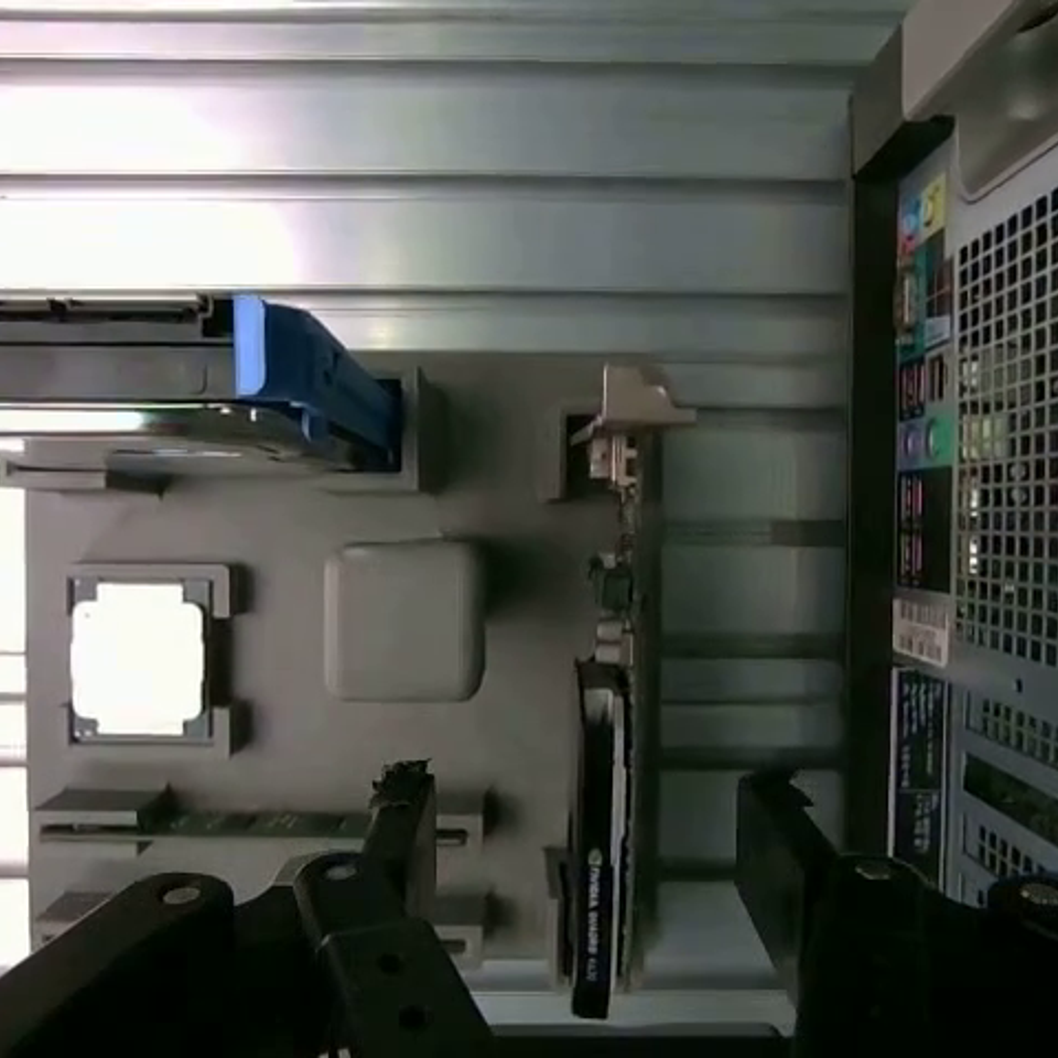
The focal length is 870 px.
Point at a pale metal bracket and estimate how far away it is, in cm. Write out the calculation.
Location: (627, 422)
Edge pixels: (627, 366), (636, 430)
Size in pixels = √((636 - 627)² + (430 - 366)²) = 65 px
Physical size ≈ 1.3 cm
Depth = focal length · physical size / size in pixels = 870 · 1.3 / 65 = 17.4 cm
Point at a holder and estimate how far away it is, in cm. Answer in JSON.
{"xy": [497, 497], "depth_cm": 29.9}
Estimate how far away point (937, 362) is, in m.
0.258
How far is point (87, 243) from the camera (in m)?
0.303
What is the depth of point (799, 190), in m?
0.298
